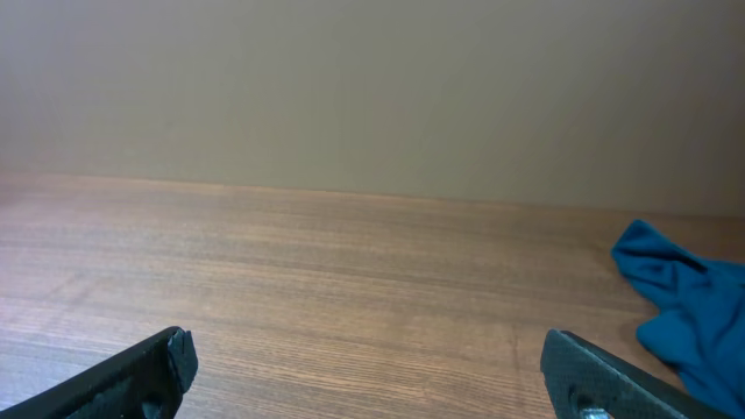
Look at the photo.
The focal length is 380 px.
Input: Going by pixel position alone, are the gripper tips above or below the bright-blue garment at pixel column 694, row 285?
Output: Below.
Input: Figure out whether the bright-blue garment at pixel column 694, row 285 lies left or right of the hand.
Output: Right.
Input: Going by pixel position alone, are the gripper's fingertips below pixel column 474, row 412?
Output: No.
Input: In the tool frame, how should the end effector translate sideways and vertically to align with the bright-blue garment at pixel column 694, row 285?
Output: Right 31.6 cm, then down 14.9 cm.
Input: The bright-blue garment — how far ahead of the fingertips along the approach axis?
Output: 23.2 cm.
